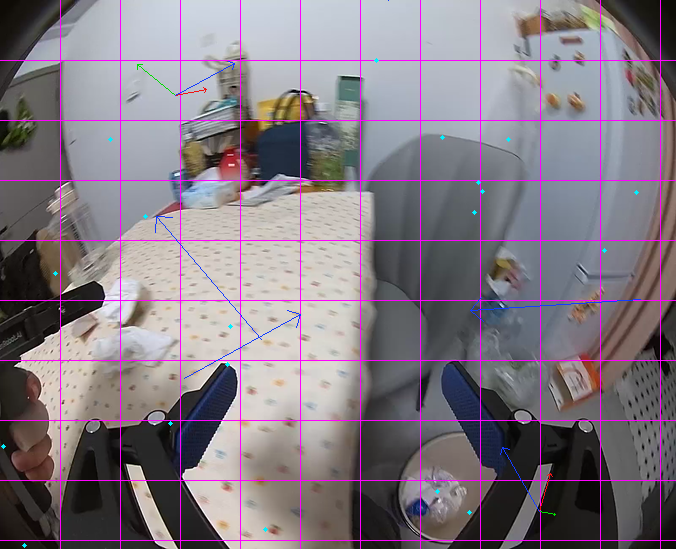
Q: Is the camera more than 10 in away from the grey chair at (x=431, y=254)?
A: Yes
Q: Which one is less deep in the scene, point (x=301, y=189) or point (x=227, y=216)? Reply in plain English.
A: Point (x=227, y=216) is closer to the camera.
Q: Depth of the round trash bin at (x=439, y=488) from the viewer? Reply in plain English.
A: Looks like 19.5 in.
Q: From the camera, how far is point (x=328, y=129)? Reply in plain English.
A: 20.7 in from the camera.
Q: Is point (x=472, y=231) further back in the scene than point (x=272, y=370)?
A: Yes
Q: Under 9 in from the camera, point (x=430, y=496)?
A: No
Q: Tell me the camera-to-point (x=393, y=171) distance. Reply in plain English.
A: The depth is 26.7 in.
